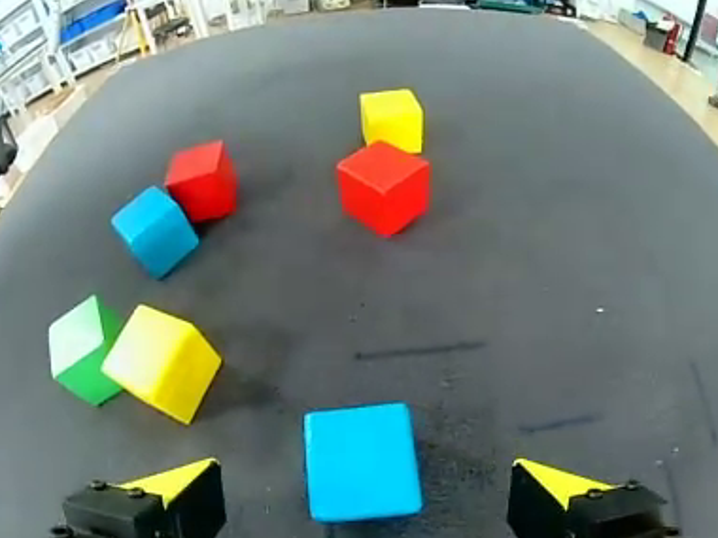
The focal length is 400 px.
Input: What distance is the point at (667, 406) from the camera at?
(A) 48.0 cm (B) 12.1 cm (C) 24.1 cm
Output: B
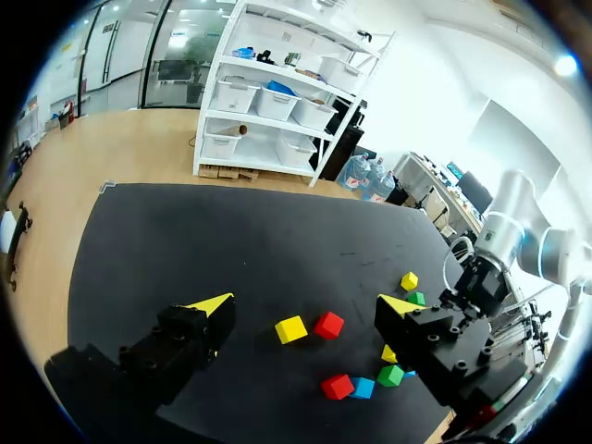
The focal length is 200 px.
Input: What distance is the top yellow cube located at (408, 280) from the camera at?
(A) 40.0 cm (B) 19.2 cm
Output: A
